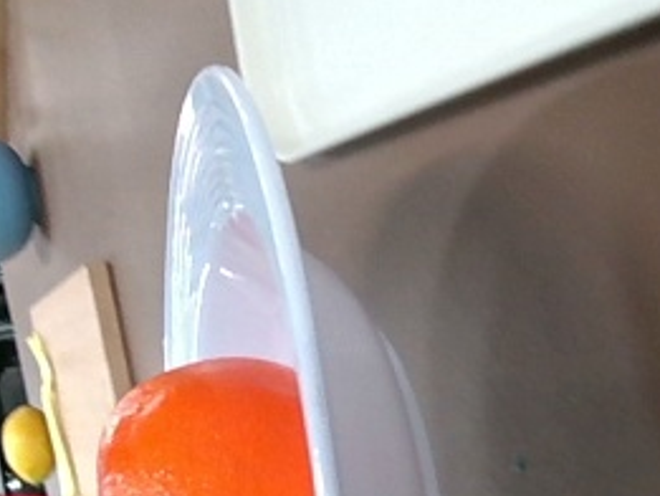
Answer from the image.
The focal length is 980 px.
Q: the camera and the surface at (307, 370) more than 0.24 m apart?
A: no
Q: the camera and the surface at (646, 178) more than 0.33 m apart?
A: no
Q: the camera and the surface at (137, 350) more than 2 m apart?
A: no
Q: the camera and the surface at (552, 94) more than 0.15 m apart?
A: yes
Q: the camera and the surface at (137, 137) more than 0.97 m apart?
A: no
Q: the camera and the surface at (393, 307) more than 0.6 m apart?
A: no
